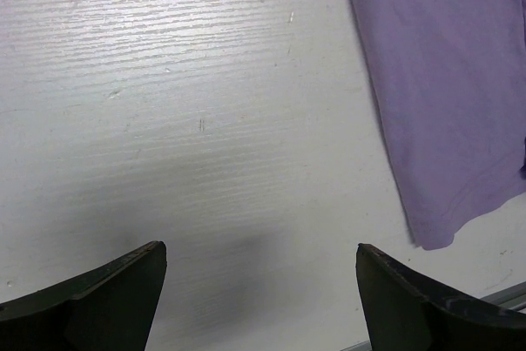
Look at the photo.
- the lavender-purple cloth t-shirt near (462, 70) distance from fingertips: 21.4cm
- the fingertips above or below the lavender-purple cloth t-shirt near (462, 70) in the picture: below
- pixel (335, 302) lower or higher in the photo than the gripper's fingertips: lower
